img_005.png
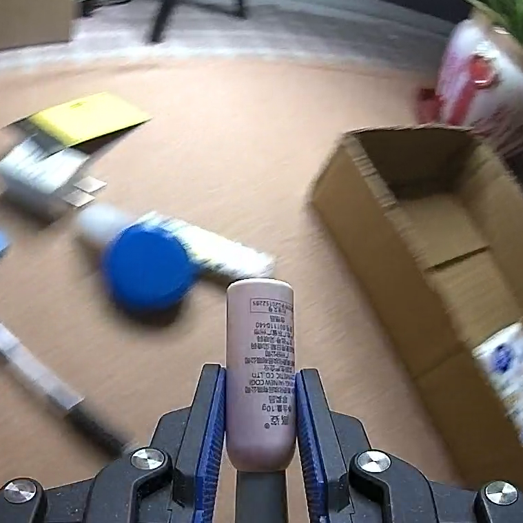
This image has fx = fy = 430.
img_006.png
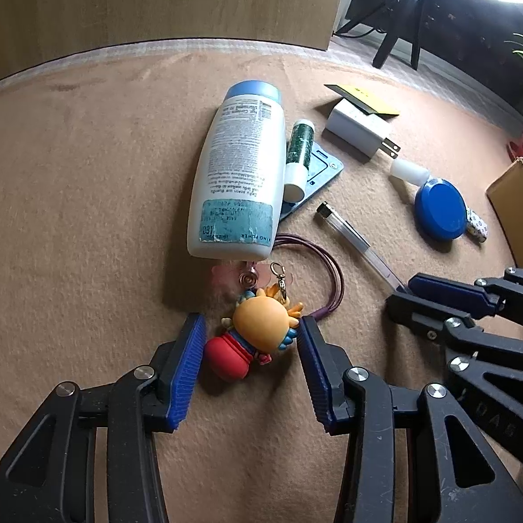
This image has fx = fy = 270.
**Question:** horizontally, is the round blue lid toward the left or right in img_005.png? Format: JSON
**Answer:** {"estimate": "left"}

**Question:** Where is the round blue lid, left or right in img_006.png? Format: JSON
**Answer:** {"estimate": "right"}

